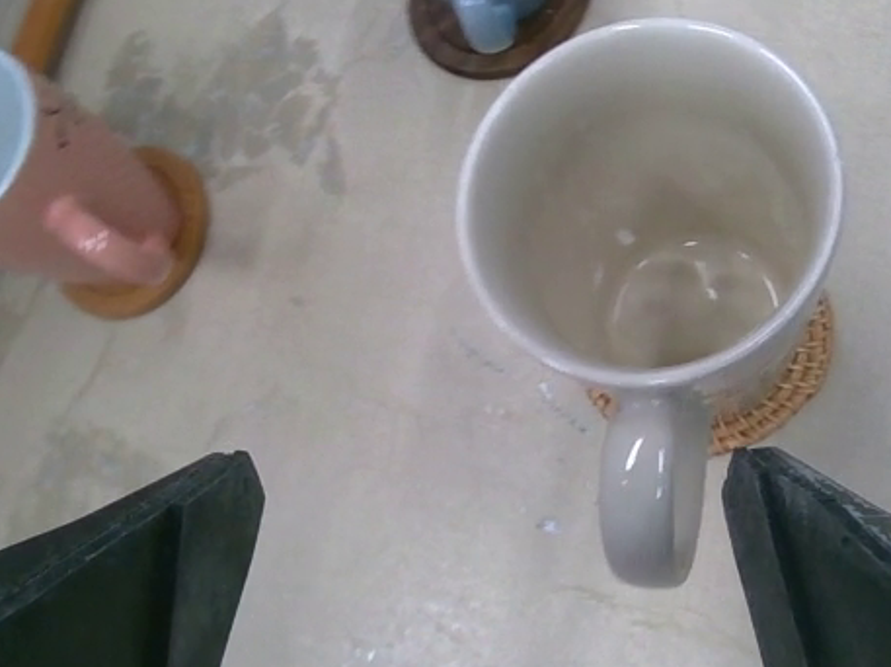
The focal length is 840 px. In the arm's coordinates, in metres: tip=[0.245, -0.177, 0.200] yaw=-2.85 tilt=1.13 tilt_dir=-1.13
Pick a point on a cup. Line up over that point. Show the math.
Cup: at (650, 184)
Spot straight below the gripper: (663, 522)
Gap right in the picture ≈ 0.011 m
Gap up in the picture ≈ 0.106 m
Picture right, in the arm's axes = (cos(yaw), sin(yaw)) = (cos(-2.85), sin(-2.85)) = (-0.958, -0.287)
Picture up, in the arm's axes = (-sin(yaw), cos(yaw)) = (0.287, -0.958)
Move = gap right × picture right + gap up × picture up = 0.011 × (-0.958, -0.287) + 0.106 × (0.287, -0.958) = (0.020, -0.105) m
Target = tip + move = (0.245, -0.177) + (0.020, -0.105) = (0.265, -0.282) m
Distance to move = √(0.020² + (-0.105)²) = 0.107 m
Lined up before moving (within 0.02 m)? 0.107 ≥ 0.02, so no
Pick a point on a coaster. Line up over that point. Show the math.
Coaster: at (116, 301)
Spot straight below the gripper: (663, 522)
Gap right in the picture ≈ -0.259 m
Gap up in the picture ≈ 0.107 m
Picture right, in the arm's axes = (cos(yaw), sin(yaw)) = (cos(-2.85), sin(-2.85)) = (-0.958, -0.287)
Picture up, in the arm's axes = (-sin(yaw), cos(yaw)) = (0.287, -0.958)
Move = gap right × picture right + gap up × picture up = -0.259 × (-0.958, -0.287) + 0.107 × (0.287, -0.958) = (0.279, -0.028) m
Target = tip + move = (0.245, -0.177) + (0.279, -0.028) = (0.524, -0.205) m
Distance to move = √(0.279² + (-0.028)²) = 0.280 m
Lined up before moving (within 0.02 m)? 0.280 ≥ 0.02, so no
